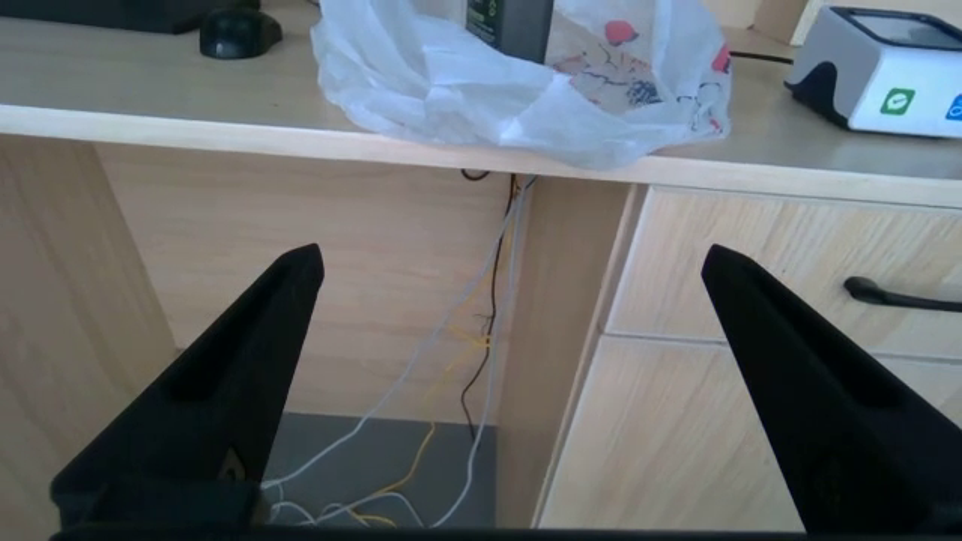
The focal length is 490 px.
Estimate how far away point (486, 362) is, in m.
1.06
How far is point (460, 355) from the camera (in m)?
1.07
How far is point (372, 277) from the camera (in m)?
0.94
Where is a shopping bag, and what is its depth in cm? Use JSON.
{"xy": [496, 90], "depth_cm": 20.5}
